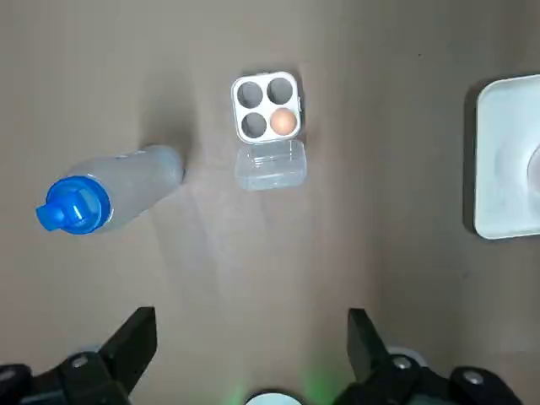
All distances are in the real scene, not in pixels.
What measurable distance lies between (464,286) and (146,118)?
649 mm

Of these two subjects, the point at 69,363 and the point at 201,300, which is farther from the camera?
the point at 201,300

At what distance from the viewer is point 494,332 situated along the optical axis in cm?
63.0

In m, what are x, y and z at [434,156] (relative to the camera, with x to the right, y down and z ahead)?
(0.277, -0.086, 0.551)

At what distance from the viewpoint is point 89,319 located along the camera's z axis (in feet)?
2.148

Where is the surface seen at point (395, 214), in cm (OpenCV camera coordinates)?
(21.9, 1.3, 57.9)

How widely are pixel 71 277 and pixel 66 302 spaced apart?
0.059 meters

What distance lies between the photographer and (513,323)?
24.58 inches

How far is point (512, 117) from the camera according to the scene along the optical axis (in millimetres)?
529

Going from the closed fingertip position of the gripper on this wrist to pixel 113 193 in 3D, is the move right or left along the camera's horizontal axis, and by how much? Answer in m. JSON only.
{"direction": "left", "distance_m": 0.164}

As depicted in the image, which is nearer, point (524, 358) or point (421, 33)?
point (421, 33)

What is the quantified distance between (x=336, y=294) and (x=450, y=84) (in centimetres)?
41.0

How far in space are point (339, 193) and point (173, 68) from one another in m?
0.347

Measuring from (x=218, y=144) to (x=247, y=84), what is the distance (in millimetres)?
112

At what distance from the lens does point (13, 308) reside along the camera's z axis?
2.138 ft

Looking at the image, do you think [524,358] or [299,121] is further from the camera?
[524,358]

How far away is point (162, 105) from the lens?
0.545m

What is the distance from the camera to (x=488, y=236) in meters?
0.577

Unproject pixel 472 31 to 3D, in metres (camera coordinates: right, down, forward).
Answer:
(0.311, -0.271, 0.500)

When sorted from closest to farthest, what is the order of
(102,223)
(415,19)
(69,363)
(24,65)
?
1. (69,363)
2. (102,223)
3. (415,19)
4. (24,65)

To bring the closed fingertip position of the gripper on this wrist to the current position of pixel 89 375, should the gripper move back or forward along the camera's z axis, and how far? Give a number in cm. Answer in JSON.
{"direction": "back", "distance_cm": 6.6}

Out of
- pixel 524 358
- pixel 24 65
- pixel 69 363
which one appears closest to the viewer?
pixel 69 363

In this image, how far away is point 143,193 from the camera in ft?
1.378

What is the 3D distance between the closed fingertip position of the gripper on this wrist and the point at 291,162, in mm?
338

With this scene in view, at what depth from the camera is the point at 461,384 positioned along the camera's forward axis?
0.288 ft

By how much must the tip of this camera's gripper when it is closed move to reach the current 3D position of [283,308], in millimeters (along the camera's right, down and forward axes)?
(32, 145, 478)

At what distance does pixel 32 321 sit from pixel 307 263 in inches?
22.41
